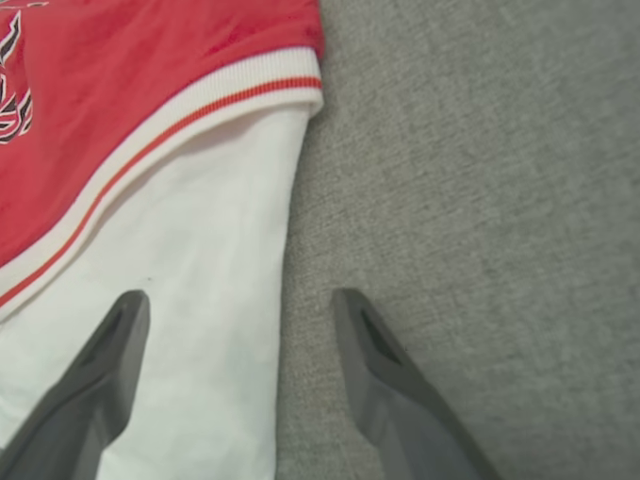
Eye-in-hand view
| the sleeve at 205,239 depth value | 12.0 cm |
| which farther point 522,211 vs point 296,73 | Point 296,73 |
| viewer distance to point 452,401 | 9.2 cm |
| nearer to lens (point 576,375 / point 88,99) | Point 576,375 |
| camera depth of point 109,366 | 7.4 cm |
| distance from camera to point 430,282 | 9.8 cm |
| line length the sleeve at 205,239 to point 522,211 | 7.1 cm |
